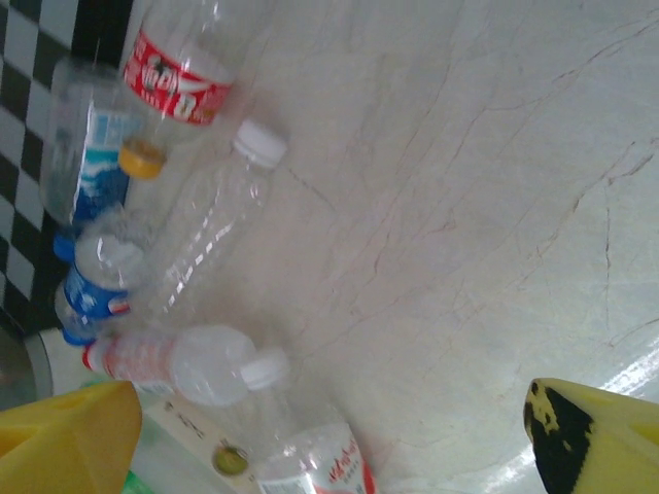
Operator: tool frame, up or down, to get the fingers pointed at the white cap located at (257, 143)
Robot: up
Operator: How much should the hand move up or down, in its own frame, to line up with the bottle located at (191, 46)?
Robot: up 7.5 cm
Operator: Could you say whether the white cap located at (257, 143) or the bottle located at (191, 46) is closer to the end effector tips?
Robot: white cap
